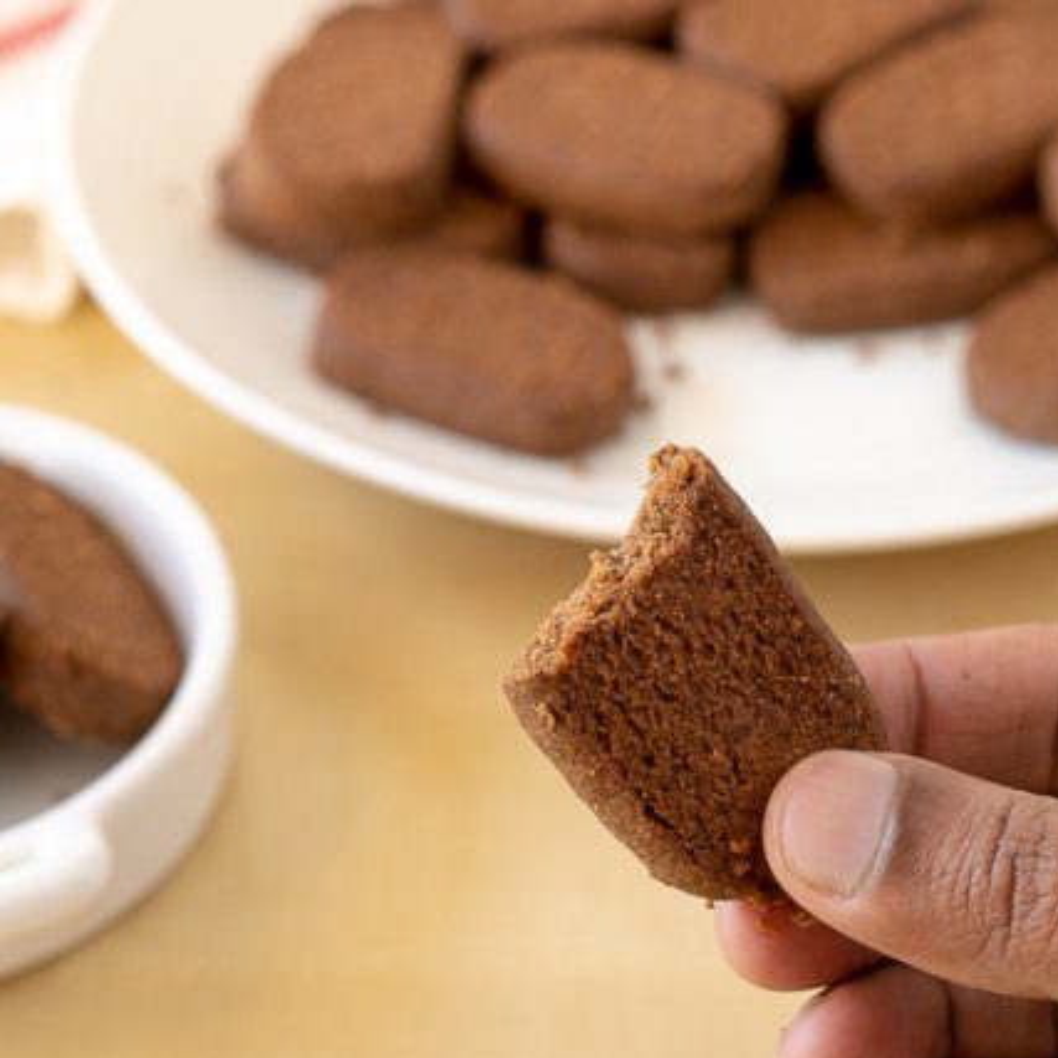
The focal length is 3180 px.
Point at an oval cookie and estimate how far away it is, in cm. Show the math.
Position in the image: (476, 348)
Edge pixels: (325, 306), (633, 392)
Apparent size = sqrt((633 - 325)^2 + (392 - 306)^2) = 320 px
True size: about 4.9 cm
Depth = focal length * true size / apparent size = 3180 * 4.9 / 320 = 48.7 cm
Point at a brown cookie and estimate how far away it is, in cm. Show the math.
Position in the image: (690, 682)
Edge pixels: (680, 449), (704, 895)
Apparent size = sqrt((704 - 680)^2 + (895 - 449)^2) = 447 px
True size: about 4.5 cm
Depth = focal length * true size / apparent size = 3180 * 4.5 / 447 = 32.0 cm
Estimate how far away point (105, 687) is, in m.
0.414
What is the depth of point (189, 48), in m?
0.550
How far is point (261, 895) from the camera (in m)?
0.427
